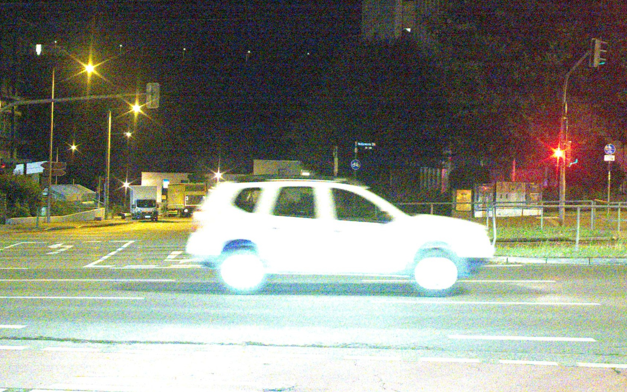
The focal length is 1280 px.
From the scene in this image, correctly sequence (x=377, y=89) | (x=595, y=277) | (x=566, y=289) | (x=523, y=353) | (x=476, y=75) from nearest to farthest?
(x=523, y=353) < (x=566, y=289) < (x=595, y=277) < (x=476, y=75) < (x=377, y=89)

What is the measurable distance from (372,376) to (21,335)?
4.26 metres

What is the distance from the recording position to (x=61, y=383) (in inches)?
394

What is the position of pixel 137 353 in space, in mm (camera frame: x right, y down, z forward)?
(-1621, 1437, 11791)

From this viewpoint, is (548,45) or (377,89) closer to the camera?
(548,45)

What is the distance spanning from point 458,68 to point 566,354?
5159 cm

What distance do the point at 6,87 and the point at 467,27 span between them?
2924 cm

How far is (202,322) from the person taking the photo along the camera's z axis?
1442 centimetres

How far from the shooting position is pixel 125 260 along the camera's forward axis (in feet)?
87.6

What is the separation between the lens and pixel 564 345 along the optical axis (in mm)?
13051

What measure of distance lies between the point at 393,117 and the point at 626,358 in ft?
151

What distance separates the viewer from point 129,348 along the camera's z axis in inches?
481

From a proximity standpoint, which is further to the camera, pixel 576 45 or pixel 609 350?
pixel 576 45

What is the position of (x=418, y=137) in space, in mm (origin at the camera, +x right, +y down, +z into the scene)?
(4719, -2632, 57915)

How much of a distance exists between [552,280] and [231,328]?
801 centimetres

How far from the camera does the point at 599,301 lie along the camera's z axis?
17380mm

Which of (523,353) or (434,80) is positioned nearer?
(523,353)

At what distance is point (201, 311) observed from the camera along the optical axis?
1575 cm

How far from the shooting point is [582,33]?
52.6 meters

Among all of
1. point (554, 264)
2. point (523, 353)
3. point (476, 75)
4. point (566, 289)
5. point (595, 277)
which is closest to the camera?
point (523, 353)

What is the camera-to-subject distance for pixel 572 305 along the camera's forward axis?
16892 millimetres

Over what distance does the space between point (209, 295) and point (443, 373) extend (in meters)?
7.42

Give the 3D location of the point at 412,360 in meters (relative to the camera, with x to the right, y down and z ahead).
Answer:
(0.92, 1.51, 11.87)
